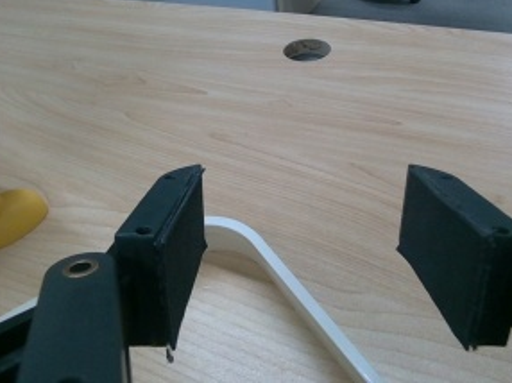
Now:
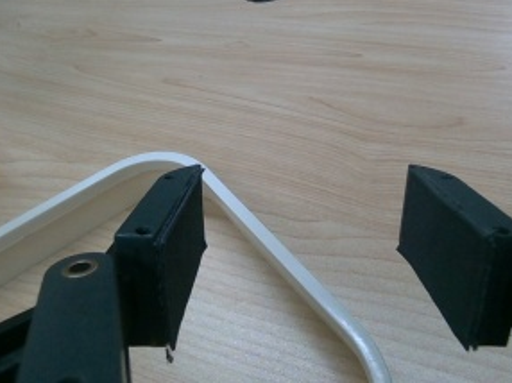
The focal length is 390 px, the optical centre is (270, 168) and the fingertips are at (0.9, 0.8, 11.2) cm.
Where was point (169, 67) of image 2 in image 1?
[214, 121]
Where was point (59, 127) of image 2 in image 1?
[111, 175]
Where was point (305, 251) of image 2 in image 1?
[349, 323]
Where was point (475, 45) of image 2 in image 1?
out of view
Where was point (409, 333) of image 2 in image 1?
out of view
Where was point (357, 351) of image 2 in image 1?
out of view
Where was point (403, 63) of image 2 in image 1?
[442, 134]
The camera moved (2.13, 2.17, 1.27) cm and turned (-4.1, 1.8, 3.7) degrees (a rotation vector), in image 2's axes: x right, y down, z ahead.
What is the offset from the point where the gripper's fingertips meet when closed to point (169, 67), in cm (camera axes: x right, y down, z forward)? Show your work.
Same point in image 1: (214, 121)
Lens distortion: small
Corrected for the turn = (214, 121) rotated by (4.1, -1.8, -3.7) degrees = (197, 96)
Disparity in y = 96 - 67 = 29 px
Pixels from centre = 96 - 168 = -72 px
Depth = (focal length * move down - pixels from centre * move ahead) / disparity = (390 * 2.17 - (-72) * 1.27) / 29 = (846.3 - (-91.44)) / 29 = 937.74 / 29 = 32.3 cm
Right of the camera = (x - centre x) * depth / focal length = (169 - 270) * 32.3 / 390 = -8.4 cm
Down from the camera = (y - centre y) * depth / focal length = (67 - 168) * 32.3 / 390 = -8.4 cm
Offset = (right, down, depth) - fingertips = (-8.4, -8.4, 32.3) - (0.9, 0.8, 11.2) = (-9.3, -9.2, 21.1) cm
If I closed now, would that point be between the fingertips? no
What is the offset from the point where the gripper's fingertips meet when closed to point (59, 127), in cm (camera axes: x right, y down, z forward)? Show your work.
Same point in image 1: (111, 175)
Lens distortion: small
Corrected for the turn = (111, 175) rotated by (4.1, -1.8, -3.7) degrees = (96, 158)
Disparity in x = 96 - 59 = 37 px
Pixels from centre = 96 - 270 = -174 px
Depth = (focal length * move right - pixels from centre * move ahead) / disparity = (390 * 2.13 - (-174) * 1.27) / 37 = (830.7 - (-220.98)) / 37 = 1051.68 / 37 = 28.4 cm
Right of the camera = (x - centre x) * depth / focal length = (59 - 270) * 28.4 / 390 = -15.4 cm
Down from the camera = (y - centre y) * depth / focal length = (127 - 168) * 28.4 / 390 = -3.0 cm
Offset = (right, down, depth) - fingertips = (-15.4, -3.0, 28.4) - (0.9, 0.8, 11.2) = (-16.3, -3.8, 17.2) cm
If I closed now, would that point be between the fingertips? no
